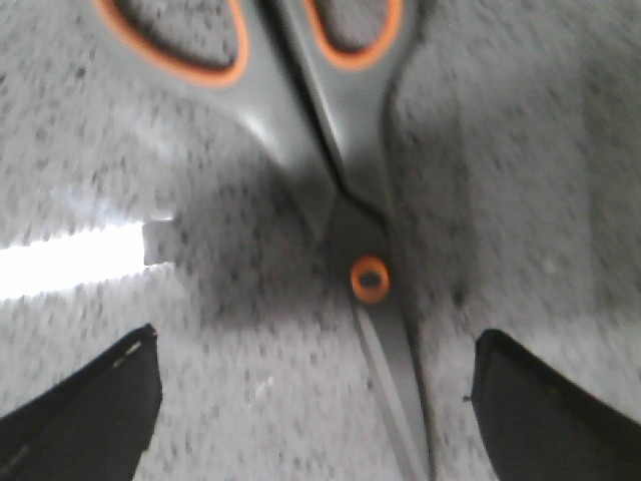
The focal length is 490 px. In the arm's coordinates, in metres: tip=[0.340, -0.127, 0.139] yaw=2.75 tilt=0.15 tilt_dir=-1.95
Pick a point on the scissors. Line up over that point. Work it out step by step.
Scissors: at (326, 147)
Spot straight below the gripper: (325, 312)
Gap right in the image ~ 0.001 m
Gap up in the image ~ 0.050 m
Image right, in the arm's axes = (cos(yaw), sin(yaw)) = (cos(2.75), sin(2.75)) = (-0.924, 0.382)
Image up, in the arm's axes = (-sin(yaw), cos(yaw)) = (-0.382, -0.924)
Move = gap right * image right + gap up * image up = 0.001 * (-0.924, 0.382) + 0.050 * (-0.382, -0.924) = (-0.020, -0.046) m
Target = tip + move = (0.340, -0.127) + (-0.020, -0.046) = (0.320, -0.173) m
Length of the move = sqrt((-0.020)**2 + (-0.046)**2) = 0.050 m
Lined up to begin with (within 0.02 m)? 0.050 >= 0.02, so no
